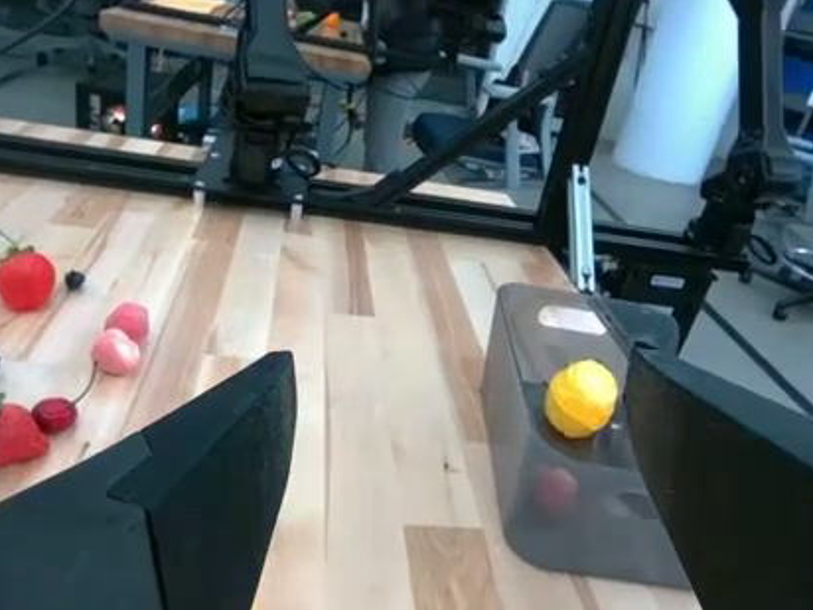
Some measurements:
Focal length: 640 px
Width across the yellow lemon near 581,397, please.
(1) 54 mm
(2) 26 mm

1

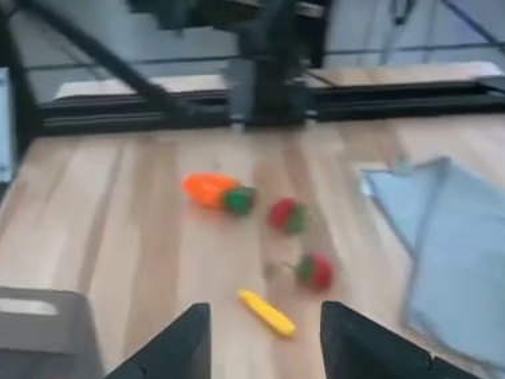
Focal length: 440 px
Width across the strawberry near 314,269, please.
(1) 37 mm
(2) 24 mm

1

